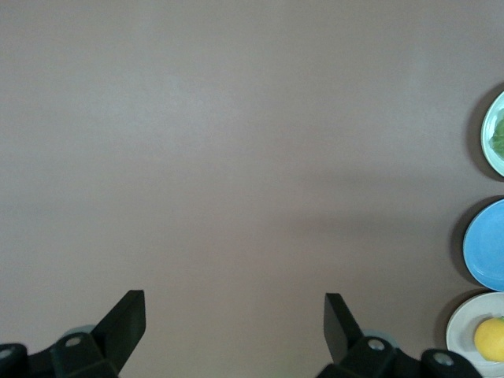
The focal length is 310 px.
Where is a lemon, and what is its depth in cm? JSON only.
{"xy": [490, 339], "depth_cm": 60.9}
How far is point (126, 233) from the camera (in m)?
0.642
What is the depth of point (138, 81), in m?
0.591
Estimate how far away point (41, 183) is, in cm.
62.9
